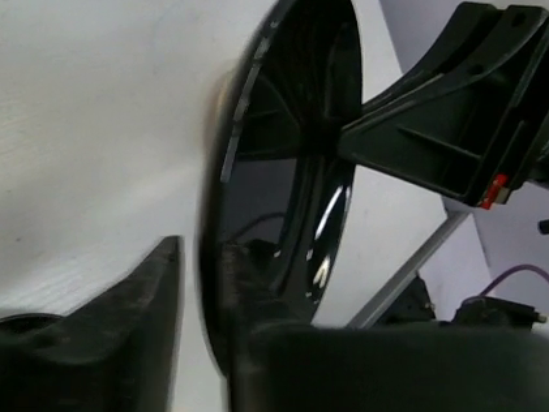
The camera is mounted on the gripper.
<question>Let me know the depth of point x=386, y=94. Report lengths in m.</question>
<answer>around 0.268 metres</answer>
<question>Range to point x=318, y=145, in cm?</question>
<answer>around 24.6 centimetres</answer>
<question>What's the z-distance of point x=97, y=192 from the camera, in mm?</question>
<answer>around 350 millimetres</answer>
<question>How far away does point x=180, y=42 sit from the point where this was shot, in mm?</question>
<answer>around 421 millimetres</answer>
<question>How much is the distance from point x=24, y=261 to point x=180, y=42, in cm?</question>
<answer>around 22.1 centimetres</answer>
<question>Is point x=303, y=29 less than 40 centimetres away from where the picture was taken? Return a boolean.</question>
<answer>true</answer>
